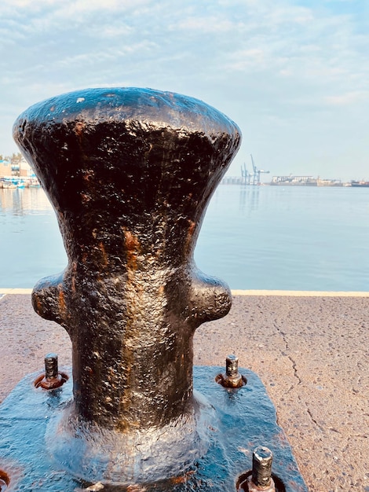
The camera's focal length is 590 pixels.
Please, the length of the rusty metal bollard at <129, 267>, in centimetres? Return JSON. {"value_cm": 61.4}
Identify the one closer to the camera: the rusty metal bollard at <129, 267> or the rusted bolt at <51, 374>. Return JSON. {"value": "rusty metal bollard"}
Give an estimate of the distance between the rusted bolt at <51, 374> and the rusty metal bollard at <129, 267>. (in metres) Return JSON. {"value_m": 0.390}
